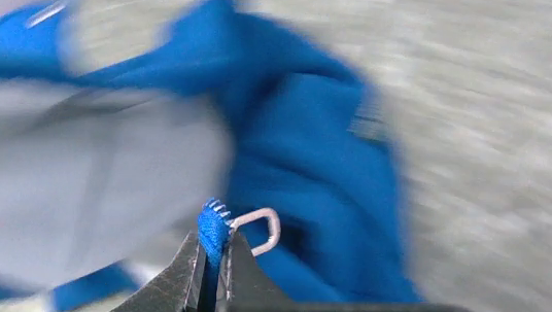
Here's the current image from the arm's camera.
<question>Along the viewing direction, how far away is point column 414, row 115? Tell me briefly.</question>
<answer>The estimated depth of point column 414, row 115 from the camera is 48.1 cm.</answer>
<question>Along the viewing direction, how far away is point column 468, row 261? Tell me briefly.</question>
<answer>The estimated depth of point column 468, row 261 from the camera is 41.5 cm.</answer>
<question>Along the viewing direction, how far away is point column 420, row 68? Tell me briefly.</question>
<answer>The estimated depth of point column 420, row 68 from the camera is 50.0 cm.</answer>
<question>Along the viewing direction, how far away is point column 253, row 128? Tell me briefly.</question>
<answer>The estimated depth of point column 253, row 128 from the camera is 41.8 cm.</answer>
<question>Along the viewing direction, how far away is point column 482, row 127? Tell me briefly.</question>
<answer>The estimated depth of point column 482, row 127 from the camera is 45.9 cm.</answer>
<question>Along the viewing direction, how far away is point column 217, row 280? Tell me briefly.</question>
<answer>The estimated depth of point column 217, row 280 from the camera is 10.0 cm.</answer>
